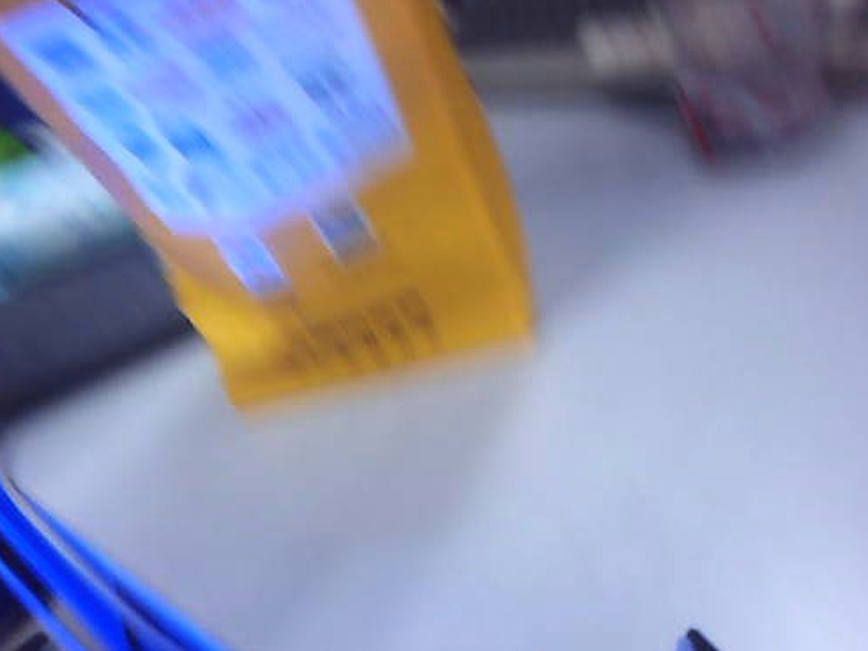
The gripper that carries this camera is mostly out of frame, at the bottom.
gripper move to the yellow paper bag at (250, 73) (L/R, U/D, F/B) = 62 millimetres to the left, 12 millimetres up, 220 millimetres forward
